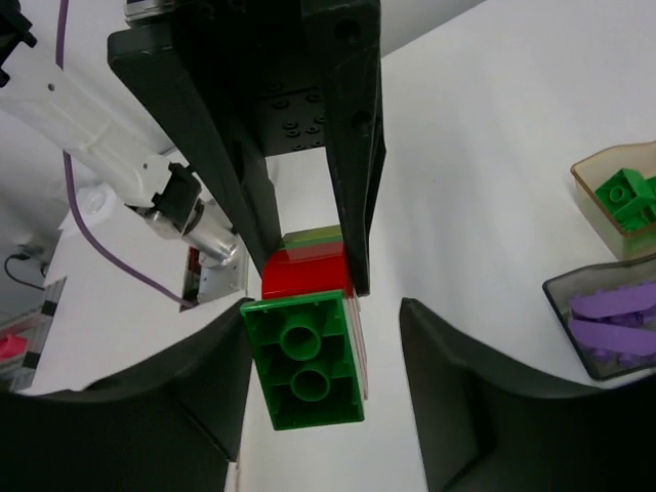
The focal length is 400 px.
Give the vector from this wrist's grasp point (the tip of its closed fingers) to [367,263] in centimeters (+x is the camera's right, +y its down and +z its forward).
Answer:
(1.7, -1.6, 2.6)

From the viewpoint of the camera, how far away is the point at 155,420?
6.4 centimetres

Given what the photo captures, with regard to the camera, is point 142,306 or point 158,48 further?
point 142,306

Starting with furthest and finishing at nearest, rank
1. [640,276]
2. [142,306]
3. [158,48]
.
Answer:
[142,306] → [640,276] → [158,48]

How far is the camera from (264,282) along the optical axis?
0.151 metres

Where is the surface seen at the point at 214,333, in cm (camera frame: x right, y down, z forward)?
(-3.2, 2.2, 10.8)

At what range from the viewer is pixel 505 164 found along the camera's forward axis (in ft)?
1.470

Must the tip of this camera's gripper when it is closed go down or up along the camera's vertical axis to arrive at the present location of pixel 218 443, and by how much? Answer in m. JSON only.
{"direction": "down", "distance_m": 0.025}

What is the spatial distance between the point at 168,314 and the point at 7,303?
1324 millimetres

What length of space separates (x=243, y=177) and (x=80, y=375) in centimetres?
69.8

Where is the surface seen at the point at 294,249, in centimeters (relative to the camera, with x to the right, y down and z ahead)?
(-1.8, -0.1, 17.7)

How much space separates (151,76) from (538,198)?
392 millimetres

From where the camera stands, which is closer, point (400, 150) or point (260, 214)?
point (260, 214)

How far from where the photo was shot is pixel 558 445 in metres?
0.052

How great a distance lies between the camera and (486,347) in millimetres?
97

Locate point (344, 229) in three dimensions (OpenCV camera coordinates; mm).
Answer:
(4, -9, 163)

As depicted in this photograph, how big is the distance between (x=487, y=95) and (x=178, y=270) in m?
0.532

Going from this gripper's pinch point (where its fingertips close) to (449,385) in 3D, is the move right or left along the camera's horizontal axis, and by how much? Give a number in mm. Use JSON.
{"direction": "right", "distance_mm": 28}

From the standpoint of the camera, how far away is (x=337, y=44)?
0.390 ft

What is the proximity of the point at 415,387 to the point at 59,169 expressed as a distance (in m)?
1.197

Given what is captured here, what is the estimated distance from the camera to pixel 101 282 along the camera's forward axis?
0.783 m

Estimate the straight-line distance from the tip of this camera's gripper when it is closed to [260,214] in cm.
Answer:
5.0

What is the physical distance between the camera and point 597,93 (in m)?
0.430

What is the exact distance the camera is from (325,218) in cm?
55.4

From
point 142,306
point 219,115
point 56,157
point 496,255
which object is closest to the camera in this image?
point 219,115

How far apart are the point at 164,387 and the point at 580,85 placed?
52.5cm
